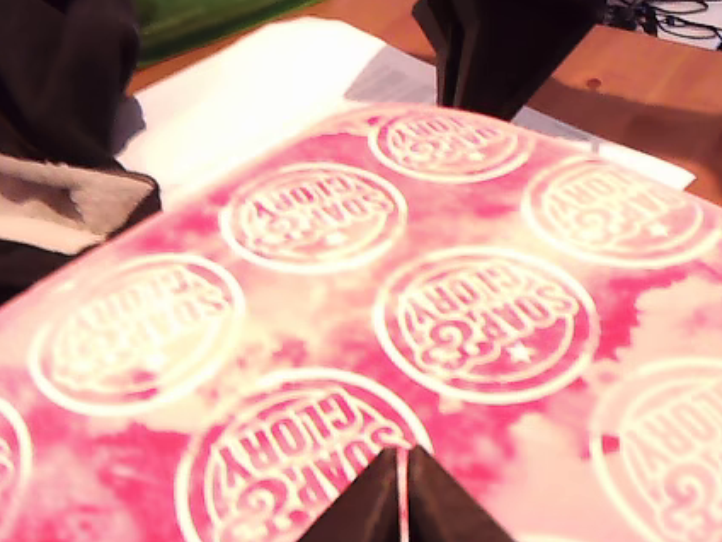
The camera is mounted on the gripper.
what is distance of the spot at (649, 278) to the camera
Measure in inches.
around 7.8in

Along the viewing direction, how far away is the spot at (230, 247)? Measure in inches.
around 8.6in

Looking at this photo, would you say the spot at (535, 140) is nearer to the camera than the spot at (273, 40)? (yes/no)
yes

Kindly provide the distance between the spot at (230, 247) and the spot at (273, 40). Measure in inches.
around 13.6in

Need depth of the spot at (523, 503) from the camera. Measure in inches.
around 6.0in

